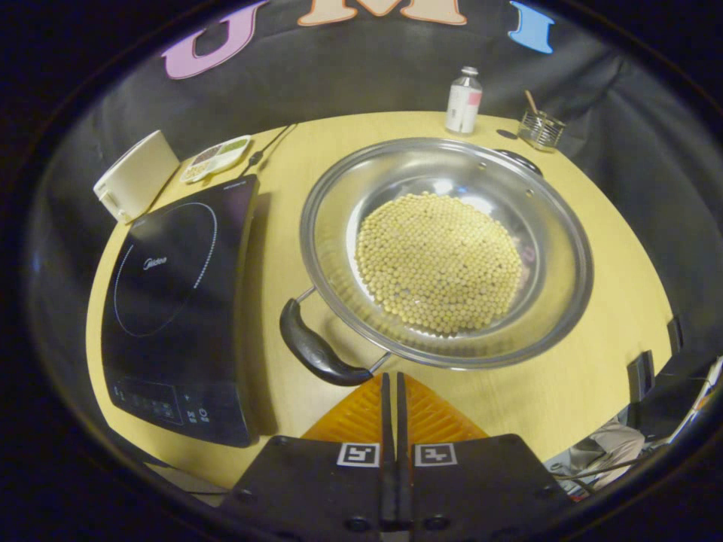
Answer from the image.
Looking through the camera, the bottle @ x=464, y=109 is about 334 mm away.
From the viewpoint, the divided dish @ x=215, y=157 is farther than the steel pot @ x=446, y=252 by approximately 160 mm.
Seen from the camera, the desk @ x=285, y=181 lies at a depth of 350 mm.
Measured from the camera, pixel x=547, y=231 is 202 mm away.
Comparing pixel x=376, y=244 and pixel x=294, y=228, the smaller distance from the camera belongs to pixel x=376, y=244.
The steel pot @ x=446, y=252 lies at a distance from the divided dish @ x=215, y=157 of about 511 mm.
